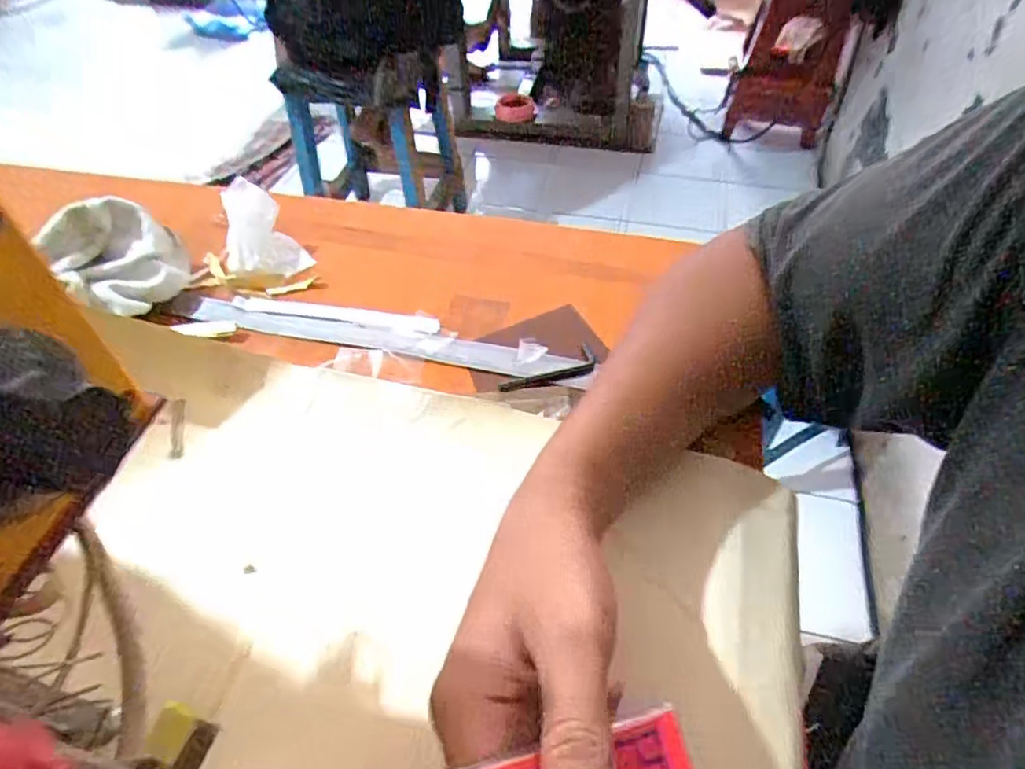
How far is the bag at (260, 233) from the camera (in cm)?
51.4
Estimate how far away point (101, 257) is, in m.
0.432
